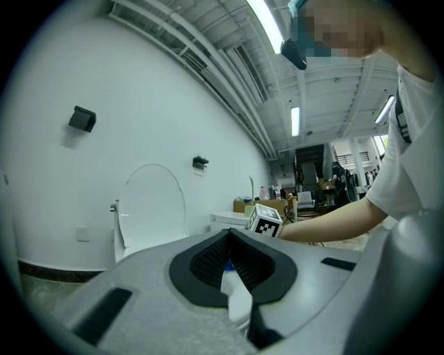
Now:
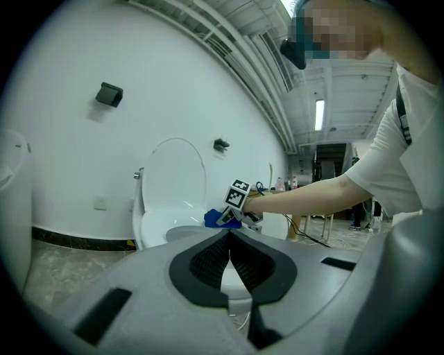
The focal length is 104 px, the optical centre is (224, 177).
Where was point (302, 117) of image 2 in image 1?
[279, 125]
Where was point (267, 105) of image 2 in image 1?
[244, 116]
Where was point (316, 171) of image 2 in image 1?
[297, 173]
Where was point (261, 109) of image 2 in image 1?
[238, 121]
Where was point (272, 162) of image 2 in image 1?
[252, 174]
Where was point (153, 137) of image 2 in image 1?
[129, 162]
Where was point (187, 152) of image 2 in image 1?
[163, 178]
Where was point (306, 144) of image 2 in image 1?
[285, 150]
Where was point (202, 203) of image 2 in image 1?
[183, 228]
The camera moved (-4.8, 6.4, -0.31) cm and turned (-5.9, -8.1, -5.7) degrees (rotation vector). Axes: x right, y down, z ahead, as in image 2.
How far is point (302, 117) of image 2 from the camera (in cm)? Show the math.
Same point in image 1: (279, 125)
Lens distortion: too large to triangulate
Depth by eye ≈ 239.5 cm
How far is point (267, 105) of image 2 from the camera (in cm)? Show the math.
Same point in image 1: (244, 116)
Lens distortion: too large to triangulate
Depth by eye ≈ 209.1 cm
